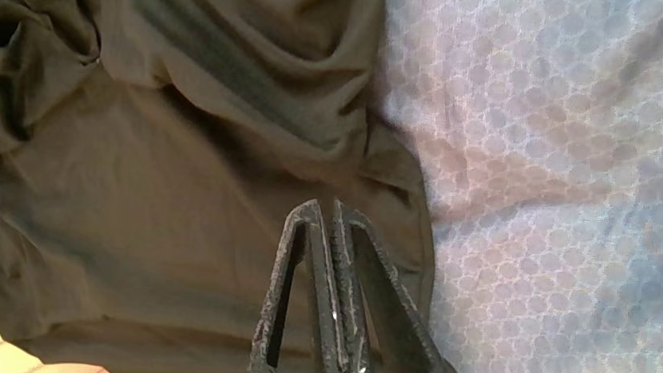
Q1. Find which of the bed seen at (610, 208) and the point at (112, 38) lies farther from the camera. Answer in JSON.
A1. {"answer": "point at (112, 38)"}

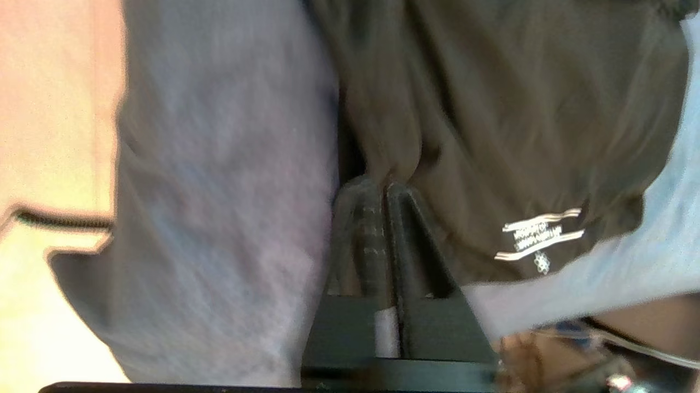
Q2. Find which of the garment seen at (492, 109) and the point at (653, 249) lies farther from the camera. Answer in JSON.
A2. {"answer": "point at (653, 249)"}

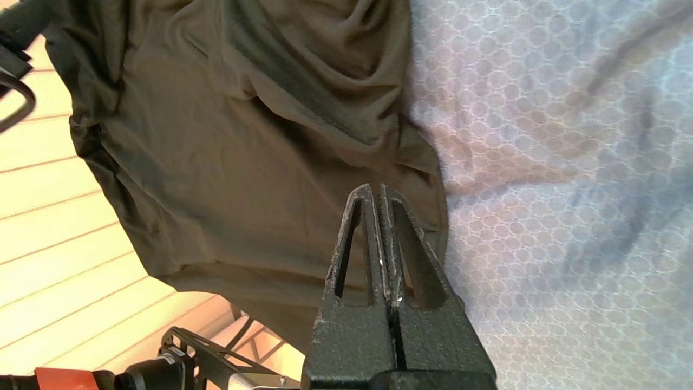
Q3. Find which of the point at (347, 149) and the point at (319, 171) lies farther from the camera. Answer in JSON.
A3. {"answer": "point at (319, 171)"}

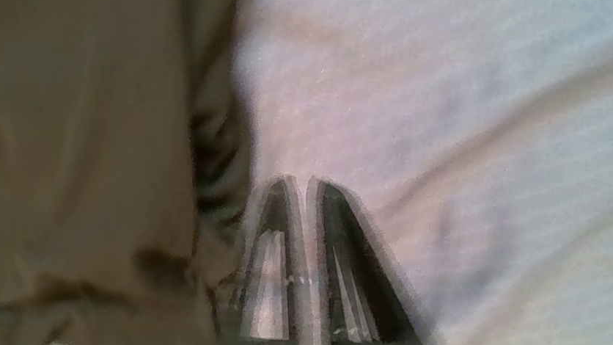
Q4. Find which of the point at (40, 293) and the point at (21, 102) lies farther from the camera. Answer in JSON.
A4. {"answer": "point at (40, 293)"}

